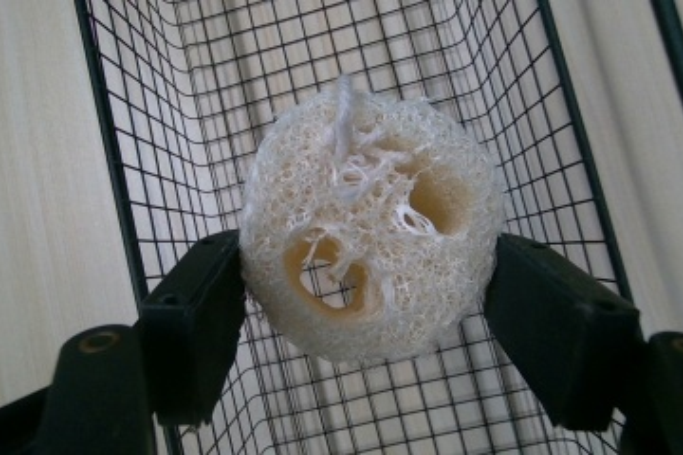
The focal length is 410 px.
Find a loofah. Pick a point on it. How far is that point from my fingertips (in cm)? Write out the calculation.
Where the fingertips would meet: pixel (357, 259), depth ≈ 11.2 cm
Loofah: pixel (374, 194), depth ≈ 8.6 cm
Ahead = object depth - fingertip depth = 8.6 - 11.2 = -2.6 cm
Right of the fingertips ≈ 0.1 cm
Down from the fingertips ≈ -1.5 cm
Total distance = √(ahead² + right² + down²) = √((-2.6)² + 0.1² + (-1.5)²) = 3.0 cm
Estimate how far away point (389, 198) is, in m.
0.086
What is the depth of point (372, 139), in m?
0.085
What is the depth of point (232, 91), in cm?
21.5
